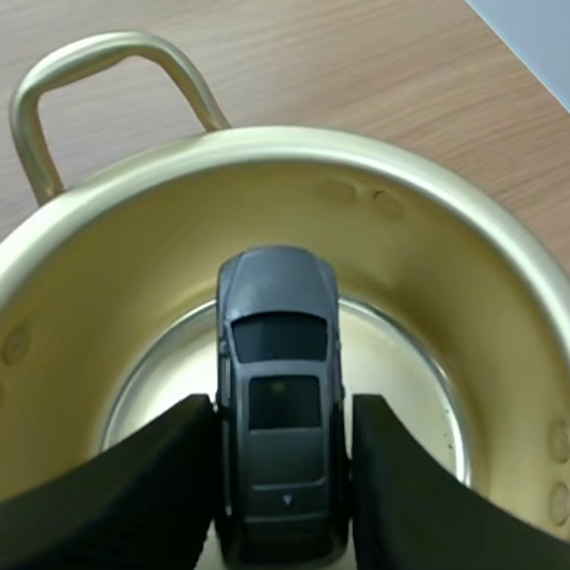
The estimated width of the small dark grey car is 0.025 m.
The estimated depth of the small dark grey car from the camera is 0.107 m.
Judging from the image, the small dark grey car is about 0.063 m long.
